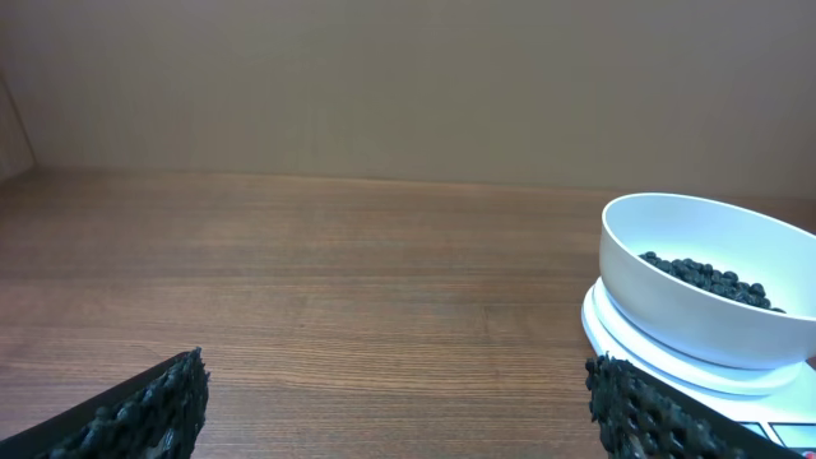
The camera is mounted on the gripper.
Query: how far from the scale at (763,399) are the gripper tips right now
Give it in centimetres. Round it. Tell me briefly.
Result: The fingertips are 31 centimetres from the scale.
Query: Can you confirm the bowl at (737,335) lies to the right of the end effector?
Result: yep
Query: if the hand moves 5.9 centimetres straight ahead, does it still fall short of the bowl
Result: yep
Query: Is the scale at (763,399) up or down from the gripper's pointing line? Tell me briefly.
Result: Go down.
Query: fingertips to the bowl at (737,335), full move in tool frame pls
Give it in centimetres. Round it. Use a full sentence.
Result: It's 20 centimetres to the right, 9 centimetres down and 12 centimetres forward.
